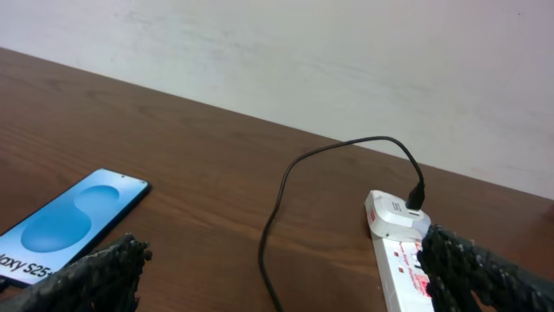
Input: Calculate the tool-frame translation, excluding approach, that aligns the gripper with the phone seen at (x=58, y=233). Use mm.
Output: 211 millimetres left, then 111 millimetres down
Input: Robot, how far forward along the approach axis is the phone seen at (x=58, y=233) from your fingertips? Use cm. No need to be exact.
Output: 14 centimetres
